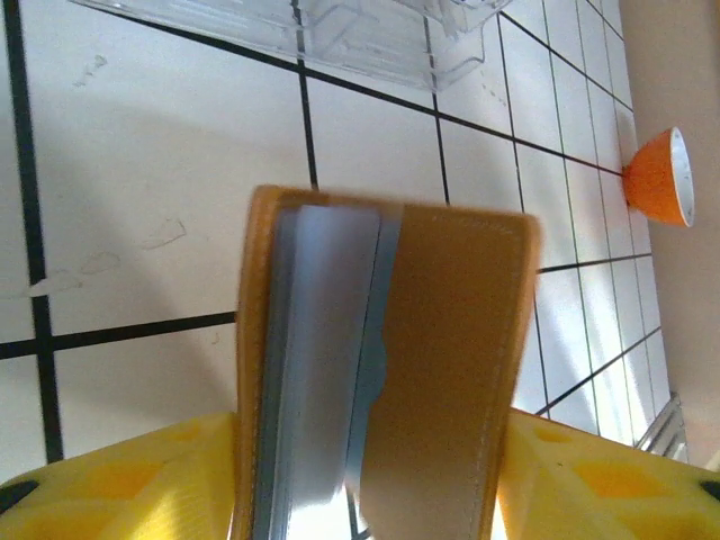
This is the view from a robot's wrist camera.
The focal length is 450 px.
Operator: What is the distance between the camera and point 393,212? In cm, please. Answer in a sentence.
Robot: Along the camera's viewing axis, point 393,212 is 8.7 centimeters out.
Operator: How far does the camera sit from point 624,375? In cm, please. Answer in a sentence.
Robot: The camera is separated from point 624,375 by 46.5 centimeters.
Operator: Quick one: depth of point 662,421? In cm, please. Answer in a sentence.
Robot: The image puts point 662,421 at a depth of 55.3 centimeters.
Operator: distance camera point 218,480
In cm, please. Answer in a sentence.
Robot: From the lens, point 218,480 is about 8.1 centimeters away.
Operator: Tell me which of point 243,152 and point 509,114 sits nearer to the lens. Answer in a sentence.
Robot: For point 243,152 versus point 509,114, closer to the camera is point 243,152.
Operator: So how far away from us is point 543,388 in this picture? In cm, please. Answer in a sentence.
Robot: The distance between the camera and point 543,388 comes out to 32.4 centimeters.
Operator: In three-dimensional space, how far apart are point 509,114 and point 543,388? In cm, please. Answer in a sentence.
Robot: Point 509,114 and point 543,388 are 20.4 centimeters apart.
